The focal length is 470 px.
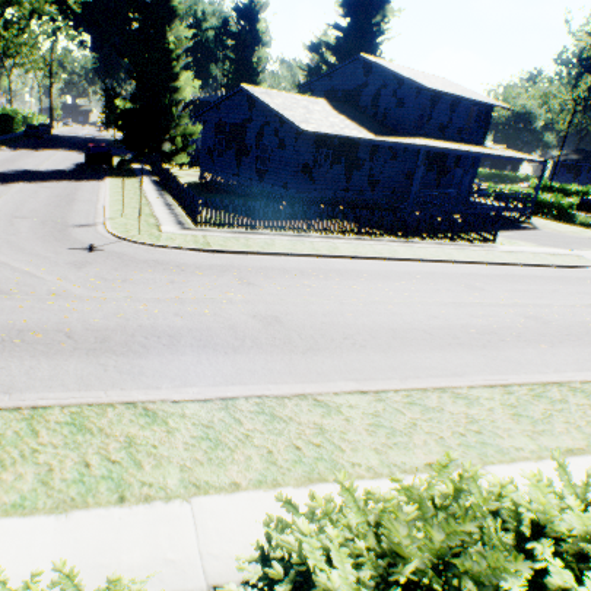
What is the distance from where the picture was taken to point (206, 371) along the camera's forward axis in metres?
8.04

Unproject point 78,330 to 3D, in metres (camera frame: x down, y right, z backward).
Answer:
(0.67, -4.23, -8.61)

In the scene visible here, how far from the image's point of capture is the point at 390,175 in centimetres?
3298

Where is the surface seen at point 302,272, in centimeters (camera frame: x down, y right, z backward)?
(-76, 15, -1492)

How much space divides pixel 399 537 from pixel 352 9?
58.4 metres

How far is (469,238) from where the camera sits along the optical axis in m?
23.9

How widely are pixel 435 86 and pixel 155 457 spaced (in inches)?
1295

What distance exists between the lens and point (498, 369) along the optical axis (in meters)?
10.2

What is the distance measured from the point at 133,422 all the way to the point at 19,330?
12.3 feet

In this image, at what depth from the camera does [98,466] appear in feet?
17.4

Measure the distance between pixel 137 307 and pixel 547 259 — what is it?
1942 centimetres

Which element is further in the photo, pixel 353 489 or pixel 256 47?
pixel 256 47

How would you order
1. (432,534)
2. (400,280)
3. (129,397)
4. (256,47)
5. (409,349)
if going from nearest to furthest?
(432,534)
(129,397)
(409,349)
(400,280)
(256,47)

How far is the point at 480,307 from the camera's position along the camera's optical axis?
46.5ft

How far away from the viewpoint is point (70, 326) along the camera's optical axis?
8725 millimetres

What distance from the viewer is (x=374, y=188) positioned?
32.3 meters

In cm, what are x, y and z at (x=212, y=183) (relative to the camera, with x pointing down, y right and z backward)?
(-820, -616, -3319)

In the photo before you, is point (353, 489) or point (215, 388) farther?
point (215, 388)

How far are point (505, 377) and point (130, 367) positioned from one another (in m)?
7.28

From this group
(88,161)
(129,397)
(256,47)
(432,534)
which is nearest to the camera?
(432,534)

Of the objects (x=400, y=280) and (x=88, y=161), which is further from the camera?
(x=88, y=161)

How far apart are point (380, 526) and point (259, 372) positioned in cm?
469

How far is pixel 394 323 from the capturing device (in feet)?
38.7
